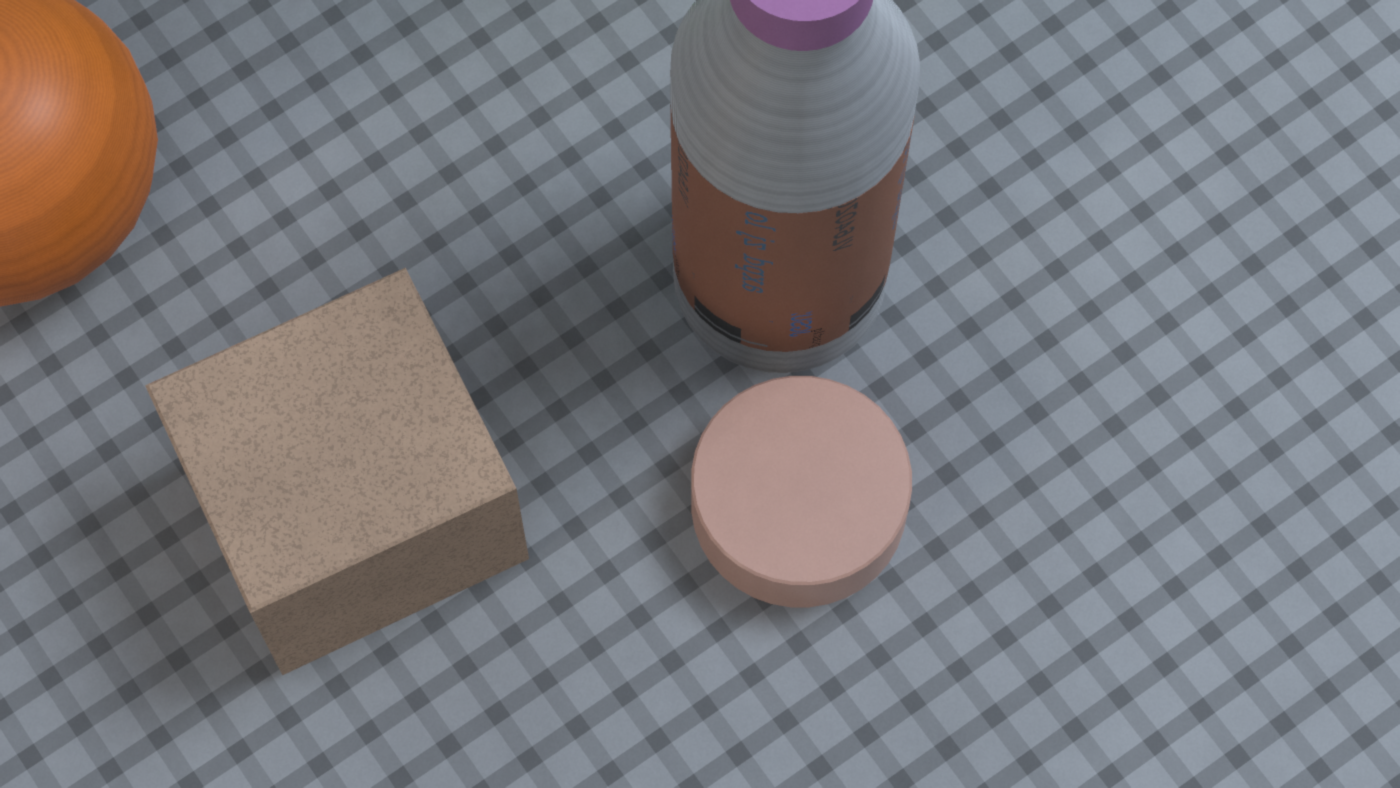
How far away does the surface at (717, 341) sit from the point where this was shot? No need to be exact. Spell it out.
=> Seventy-two centimetres
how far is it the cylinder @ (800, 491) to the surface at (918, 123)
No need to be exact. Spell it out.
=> Eleven centimetres
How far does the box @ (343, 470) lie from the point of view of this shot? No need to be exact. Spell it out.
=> Sixty-six centimetres
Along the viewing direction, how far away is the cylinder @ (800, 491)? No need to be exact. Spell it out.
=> Seventy centimetres
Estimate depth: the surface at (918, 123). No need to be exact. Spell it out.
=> Seventy-five centimetres
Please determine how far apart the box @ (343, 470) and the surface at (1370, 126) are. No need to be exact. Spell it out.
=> Twenty-eight centimetres
